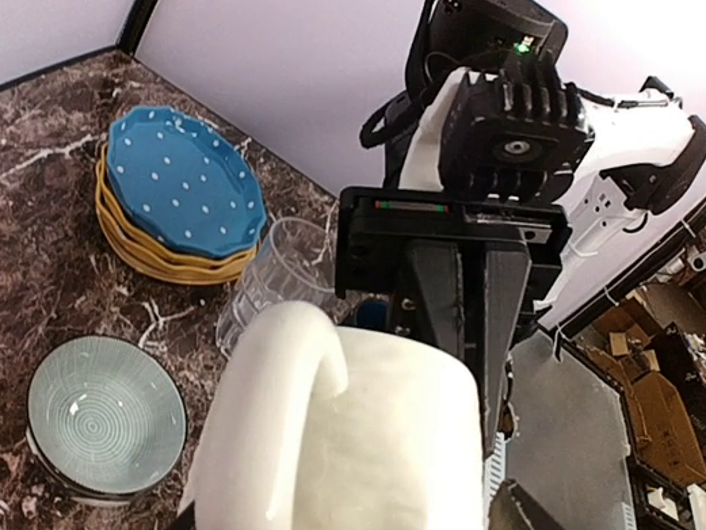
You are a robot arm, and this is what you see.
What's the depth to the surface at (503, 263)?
About 17.1cm.
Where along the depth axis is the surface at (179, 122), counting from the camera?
Around 49.6cm.
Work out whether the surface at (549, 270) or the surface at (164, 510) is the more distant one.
It's the surface at (164, 510).
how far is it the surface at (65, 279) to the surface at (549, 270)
Approximately 40.1cm.
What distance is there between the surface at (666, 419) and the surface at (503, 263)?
About 226.6cm, straight-line.
